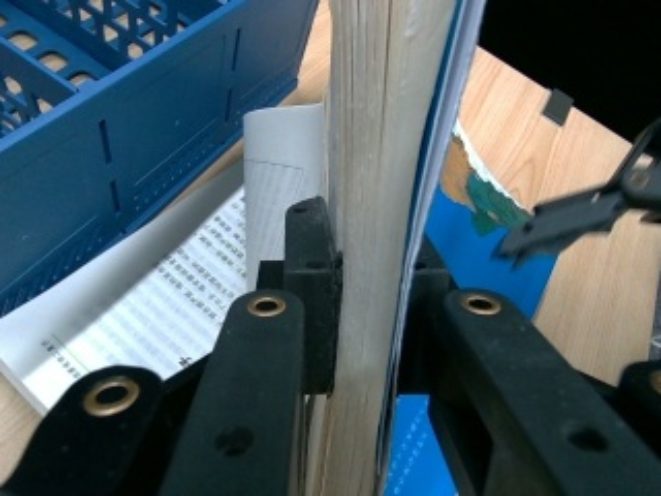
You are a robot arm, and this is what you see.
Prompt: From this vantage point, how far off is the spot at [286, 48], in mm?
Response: Around 267 mm.

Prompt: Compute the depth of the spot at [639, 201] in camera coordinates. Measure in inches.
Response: Approximately 6.0 in.

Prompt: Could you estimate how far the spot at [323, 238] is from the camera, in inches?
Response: About 3.8 in.

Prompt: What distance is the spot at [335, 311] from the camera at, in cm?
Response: I'd say 8.6 cm.

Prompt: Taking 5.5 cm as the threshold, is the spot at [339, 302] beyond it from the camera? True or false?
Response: True.

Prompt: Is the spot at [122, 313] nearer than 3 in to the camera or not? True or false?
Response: False.

